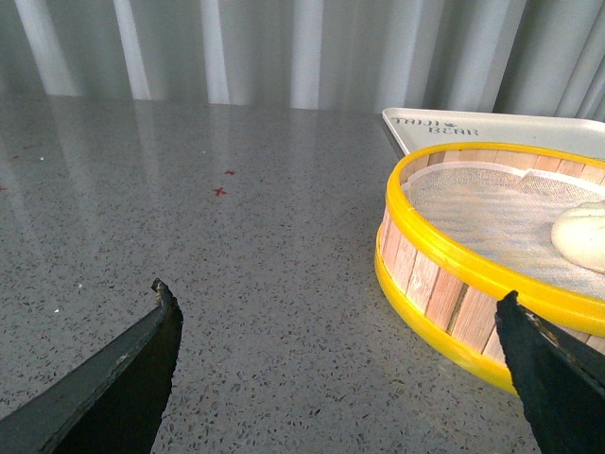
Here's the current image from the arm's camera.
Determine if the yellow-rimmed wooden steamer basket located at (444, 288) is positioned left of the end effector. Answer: Nope.
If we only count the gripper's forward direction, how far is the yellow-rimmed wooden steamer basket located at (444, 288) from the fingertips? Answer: ~8.5 centimeters.
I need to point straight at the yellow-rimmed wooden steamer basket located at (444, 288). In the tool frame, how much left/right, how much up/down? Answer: 6.8 centimeters to the right; 6.3 centimeters down.
